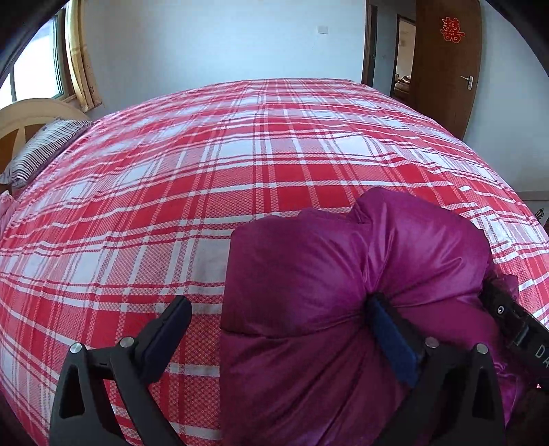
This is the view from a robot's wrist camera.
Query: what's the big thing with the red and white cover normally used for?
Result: It's a bed, normally used for sleeping on.
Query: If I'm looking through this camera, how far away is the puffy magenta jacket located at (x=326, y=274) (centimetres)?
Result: ~10.0 cm
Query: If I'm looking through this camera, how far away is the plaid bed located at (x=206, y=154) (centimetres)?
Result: ~24.4 cm
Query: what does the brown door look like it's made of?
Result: It looks like it's made of wood.
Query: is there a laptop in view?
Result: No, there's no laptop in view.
